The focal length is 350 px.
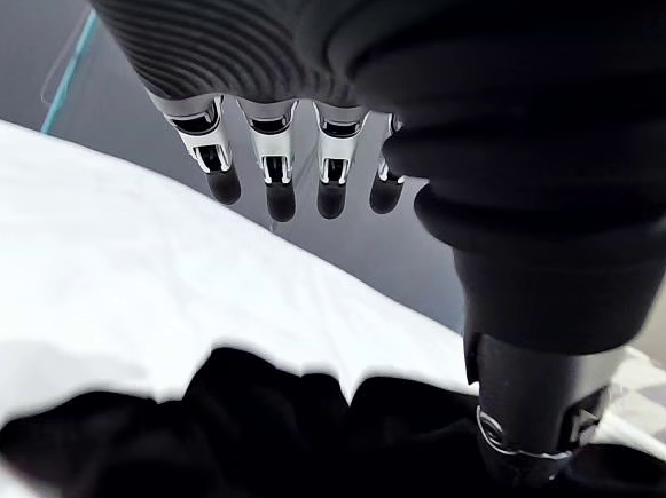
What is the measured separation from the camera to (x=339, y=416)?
0.119 m

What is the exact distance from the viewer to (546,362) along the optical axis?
64mm

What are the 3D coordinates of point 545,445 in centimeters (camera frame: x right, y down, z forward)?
(5.4, 5.0, 8.4)

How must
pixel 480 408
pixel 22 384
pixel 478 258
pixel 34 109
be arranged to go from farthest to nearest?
pixel 34 109 → pixel 22 384 → pixel 480 408 → pixel 478 258

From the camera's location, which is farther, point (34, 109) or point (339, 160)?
point (34, 109)

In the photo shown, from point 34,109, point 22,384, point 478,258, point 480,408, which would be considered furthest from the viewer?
point 34,109

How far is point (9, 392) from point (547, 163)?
182mm

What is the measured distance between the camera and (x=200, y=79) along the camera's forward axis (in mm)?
84

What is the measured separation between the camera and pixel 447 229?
6.3 centimetres

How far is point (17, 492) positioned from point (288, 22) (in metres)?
0.142

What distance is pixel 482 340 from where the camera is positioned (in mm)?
71

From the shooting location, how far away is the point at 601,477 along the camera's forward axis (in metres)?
0.103

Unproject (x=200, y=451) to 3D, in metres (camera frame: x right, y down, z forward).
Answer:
(-0.044, 0.066, 0.113)

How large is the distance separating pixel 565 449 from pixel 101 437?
0.464 ft

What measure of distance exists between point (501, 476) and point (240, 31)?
0.415 feet

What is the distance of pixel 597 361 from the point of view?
6.2 cm

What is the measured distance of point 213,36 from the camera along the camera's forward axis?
6.9 cm

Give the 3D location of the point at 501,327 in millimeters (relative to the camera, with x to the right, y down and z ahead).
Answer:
(32, 15, 64)

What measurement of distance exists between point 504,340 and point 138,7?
92 mm

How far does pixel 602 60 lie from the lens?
0.143 ft

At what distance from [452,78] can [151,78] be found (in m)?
0.073

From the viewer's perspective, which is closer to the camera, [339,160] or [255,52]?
[255,52]

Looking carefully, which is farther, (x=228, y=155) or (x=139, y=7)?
(x=228, y=155)
